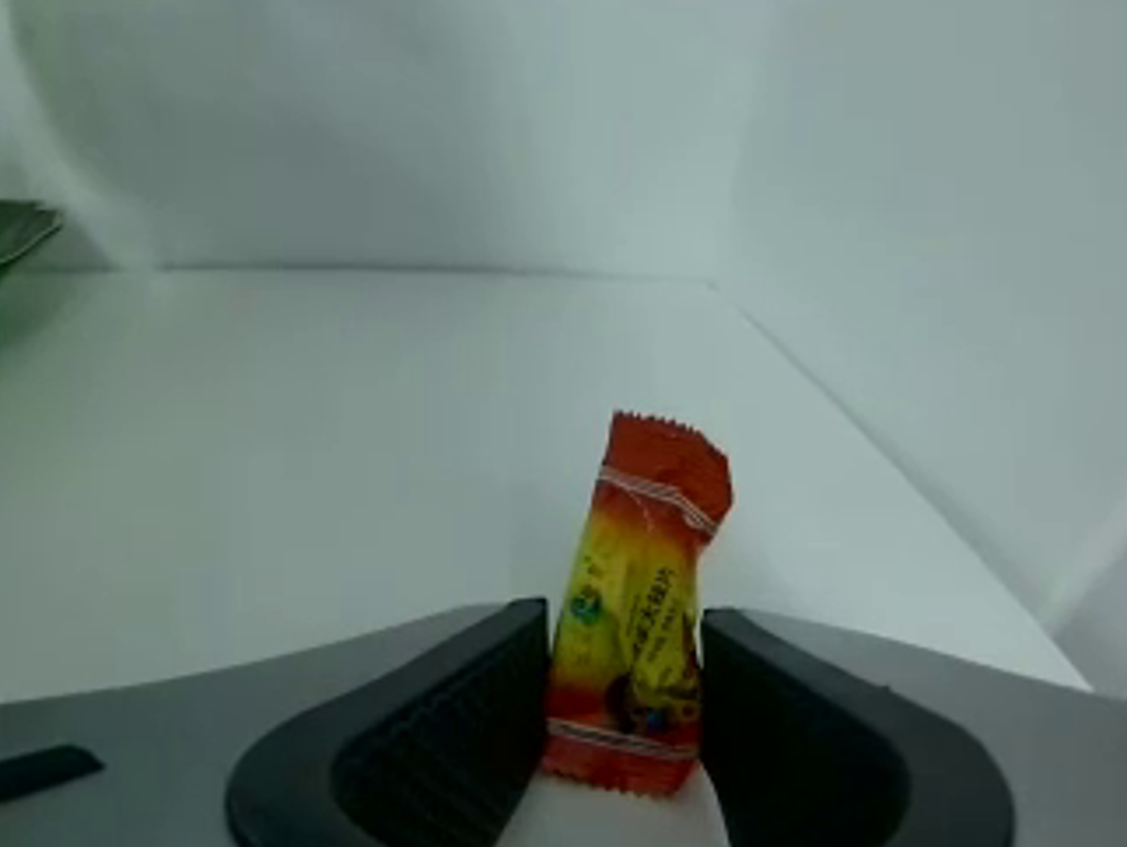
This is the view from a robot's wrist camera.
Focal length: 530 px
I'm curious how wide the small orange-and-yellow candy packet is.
0.030 metres.
